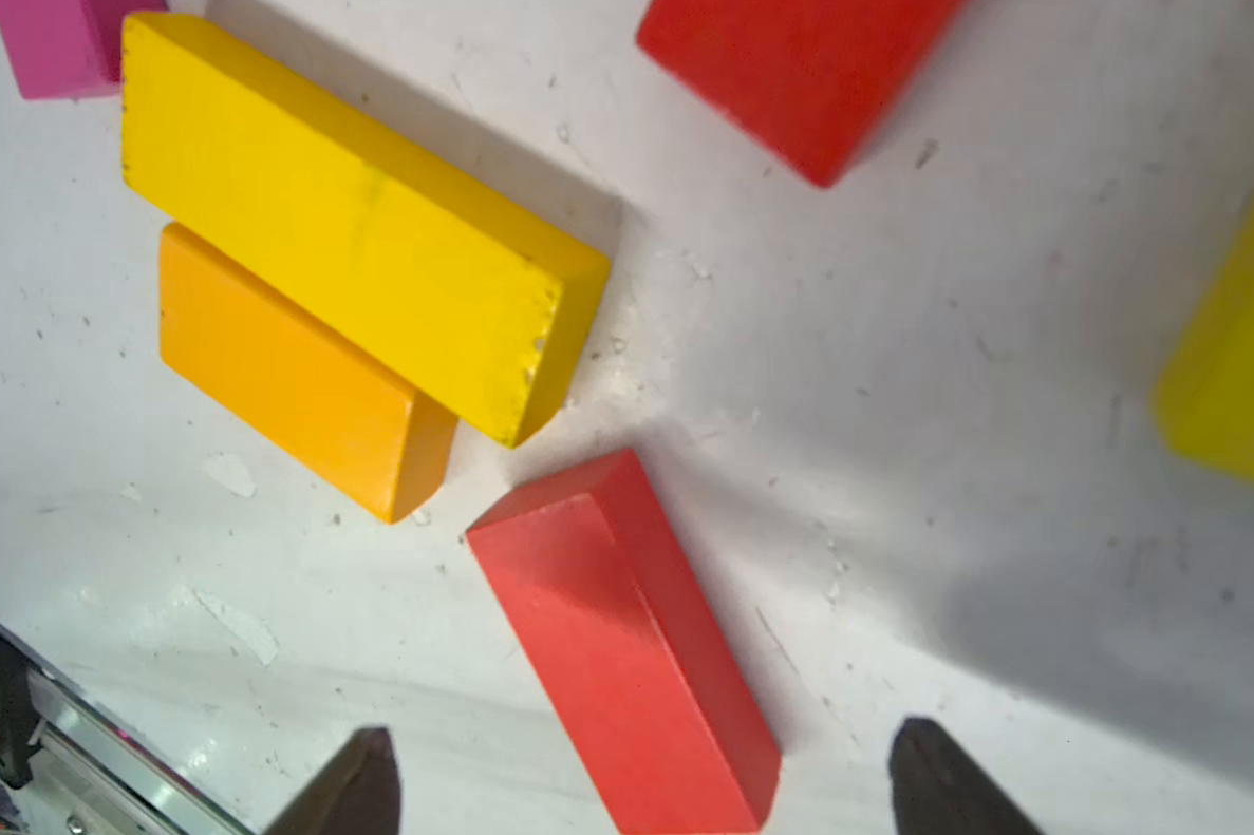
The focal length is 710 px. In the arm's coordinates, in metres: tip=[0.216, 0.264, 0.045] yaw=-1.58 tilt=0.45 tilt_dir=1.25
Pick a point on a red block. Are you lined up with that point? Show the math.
Red block: at (627, 639)
Where the gripper would land: (701, 654)
Gap right in the picture ~ -0.011 m
Gap up in the picture ~ 0.001 m
Picture right, in the arm's axes = (cos(yaw), sin(yaw)) = (cos(-1.58), sin(-1.58)) = (-0.009, -1.000)
Picture up, in the arm's axes = (-sin(yaw), cos(yaw)) = (1.000, -0.009)
Move = gap right * picture right + gap up * picture up = -0.011 * (-0.009, -1.000) + 0.001 * (1.000, -0.009) = (0.001, 0.011) m
Goal = tip + move = (0.216, 0.264) + (0.001, 0.011) = (0.217, 0.275) m
Distance to move = sqrt(0.001**2 + 0.011**2) = 0.011 m
Lined up (within 0.02 m)? 0.011 < 0.02, so yes
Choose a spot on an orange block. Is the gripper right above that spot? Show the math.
Orange block: at (294, 375)
Where the gripper would land: (701, 654)
Gap right in the picture ~ -0.075 m
Gap up in the picture ~ 0.034 m
Picture right, in the arm's axes = (cos(yaw), sin(yaw)) = (cos(-1.58), sin(-1.58)) = (-0.009, -1.000)
Picture up, in the arm's axes = (-sin(yaw), cos(yaw)) = (1.000, -0.009)
Move = gap right * picture right + gap up * picture up = -0.075 * (-0.009, -1.000) + 0.034 * (1.000, -0.009) = (0.035, 0.075) m
Goal = tip + move = (0.216, 0.264) + (0.035, 0.075) = (0.251, 0.339) m
Distance to move = sqrt(0.035**2 + 0.075**2) = 0.083 m
Lined up (within 0.02 m)? 0.083 >= 0.02, so no
